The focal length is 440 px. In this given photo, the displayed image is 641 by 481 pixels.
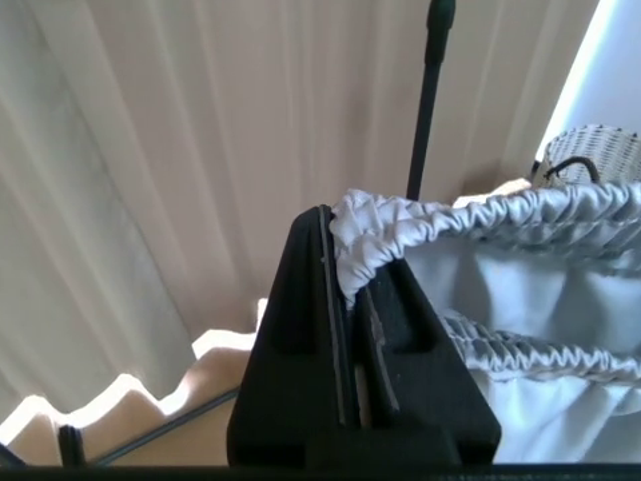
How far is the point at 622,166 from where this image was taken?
1.046 m

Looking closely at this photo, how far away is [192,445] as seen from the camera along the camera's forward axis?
0.950 meters

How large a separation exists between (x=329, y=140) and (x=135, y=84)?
422mm

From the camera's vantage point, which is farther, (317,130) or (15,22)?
(317,130)

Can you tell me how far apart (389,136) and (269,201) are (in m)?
0.328

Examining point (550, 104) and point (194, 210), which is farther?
point (550, 104)

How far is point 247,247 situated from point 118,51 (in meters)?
0.497

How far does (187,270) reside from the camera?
0.925m

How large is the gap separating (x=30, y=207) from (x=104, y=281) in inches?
6.91

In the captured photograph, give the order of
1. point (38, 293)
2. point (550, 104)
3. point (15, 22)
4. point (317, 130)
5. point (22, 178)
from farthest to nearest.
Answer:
point (550, 104), point (317, 130), point (38, 293), point (22, 178), point (15, 22)

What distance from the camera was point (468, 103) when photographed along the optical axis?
1117 millimetres

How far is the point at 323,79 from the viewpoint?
85.5 centimetres

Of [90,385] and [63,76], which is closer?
[63,76]

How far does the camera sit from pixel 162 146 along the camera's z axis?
0.734m

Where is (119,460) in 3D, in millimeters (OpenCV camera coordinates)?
(-436, 476, 918)

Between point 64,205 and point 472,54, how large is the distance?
0.916 m

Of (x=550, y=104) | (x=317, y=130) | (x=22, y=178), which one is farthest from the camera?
(x=550, y=104)

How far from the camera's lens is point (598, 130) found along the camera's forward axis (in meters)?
1.047

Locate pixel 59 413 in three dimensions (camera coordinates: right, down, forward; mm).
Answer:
(-581, 385, 936)

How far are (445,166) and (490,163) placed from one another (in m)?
0.218

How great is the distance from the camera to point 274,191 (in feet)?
3.060

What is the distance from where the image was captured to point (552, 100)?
1.351 metres

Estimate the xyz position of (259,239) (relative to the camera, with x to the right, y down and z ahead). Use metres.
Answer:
(-0.143, -0.002, 1.008)
